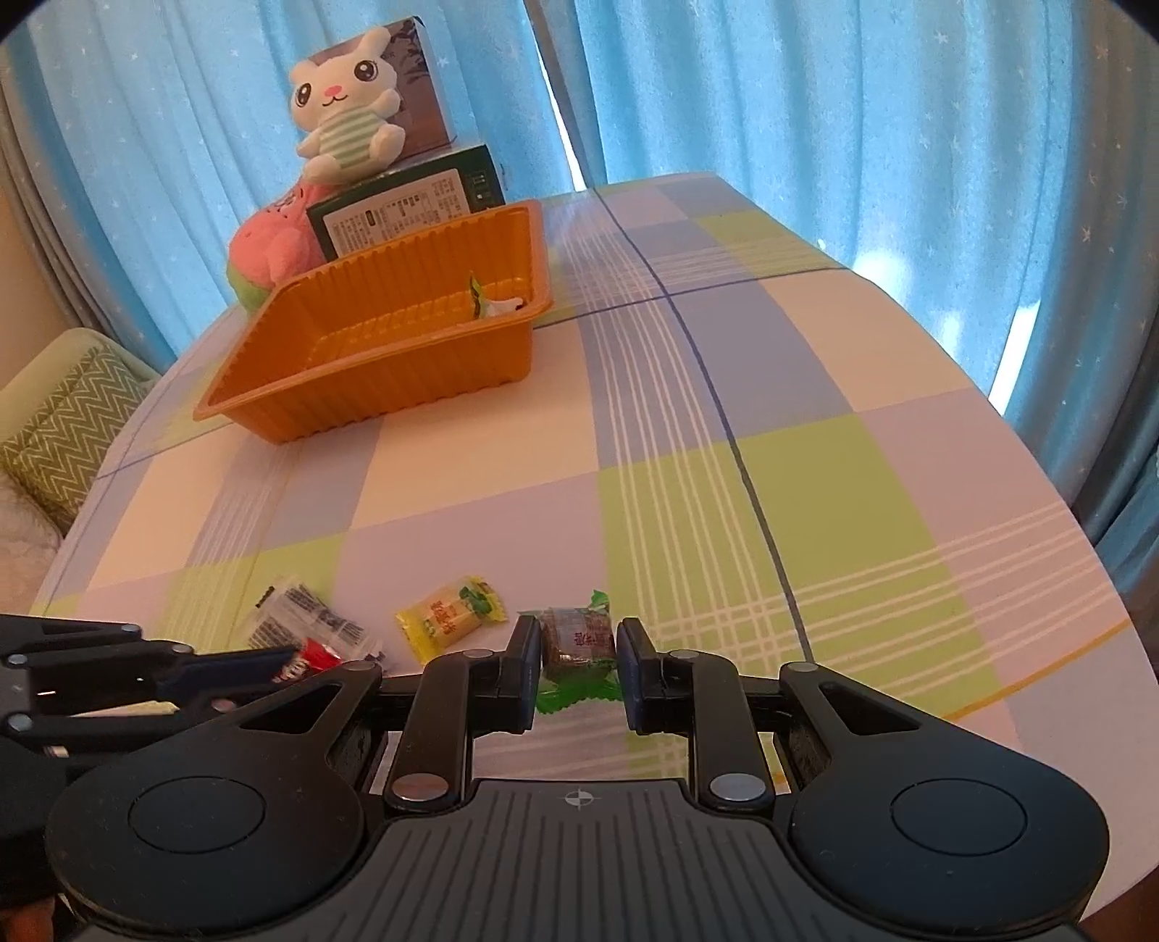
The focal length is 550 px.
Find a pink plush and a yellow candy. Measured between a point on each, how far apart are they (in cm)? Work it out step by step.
Pink plush: pixel (276, 243), depth ≈ 51.9 cm
Yellow candy: pixel (450, 617), depth ≈ 22.5 cm
Difference in the image plane ≈ 46.6 cm
Depth difference = 51.9 − 22.5 = 29.4 cm
Distance = √(difference in the image plane² + depth difference²) = √(46.6² + 29.4²) = 55.1 cm
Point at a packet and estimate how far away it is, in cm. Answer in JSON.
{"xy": [312, 627], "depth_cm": 22.1}
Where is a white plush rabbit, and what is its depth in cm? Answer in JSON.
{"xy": [345, 109], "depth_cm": 41.4}
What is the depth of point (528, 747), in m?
0.19
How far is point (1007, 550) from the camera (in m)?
0.19
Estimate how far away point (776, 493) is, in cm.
24.8
